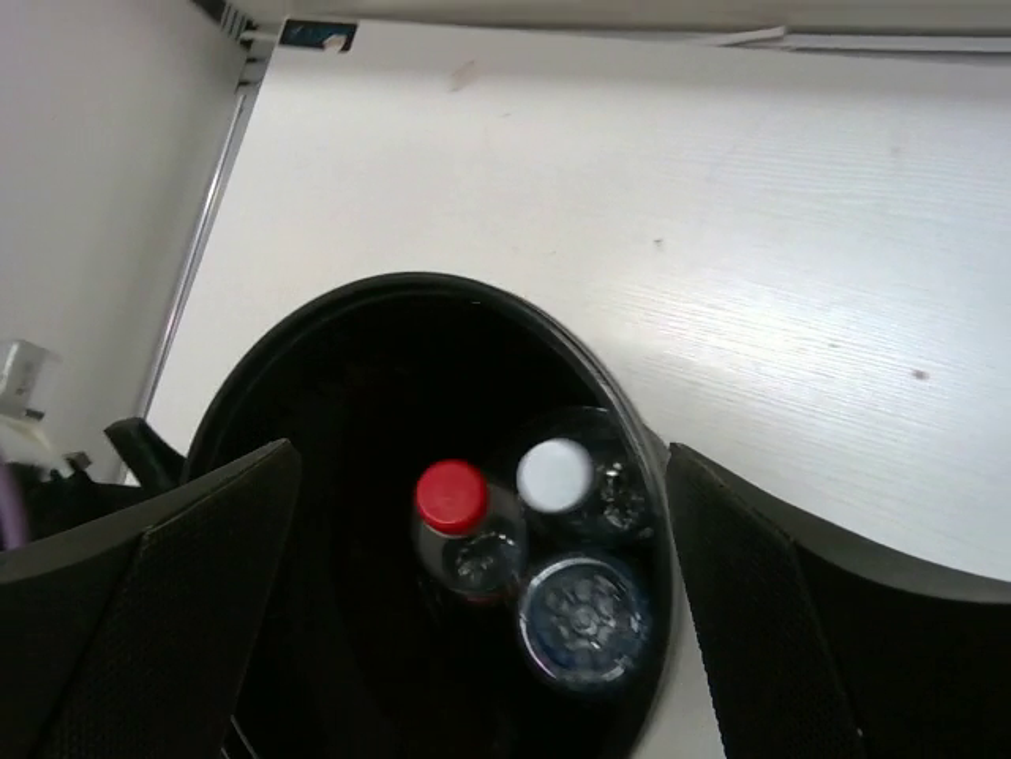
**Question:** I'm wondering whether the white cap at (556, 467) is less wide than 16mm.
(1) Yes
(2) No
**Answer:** (2) No

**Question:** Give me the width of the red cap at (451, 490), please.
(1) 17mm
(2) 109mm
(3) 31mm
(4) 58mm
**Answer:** (3) 31mm

